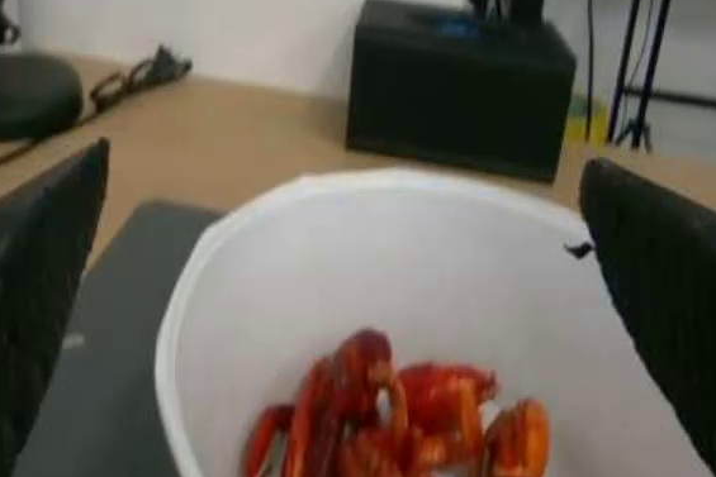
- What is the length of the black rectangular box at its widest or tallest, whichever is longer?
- Maybe 199 millimeters.
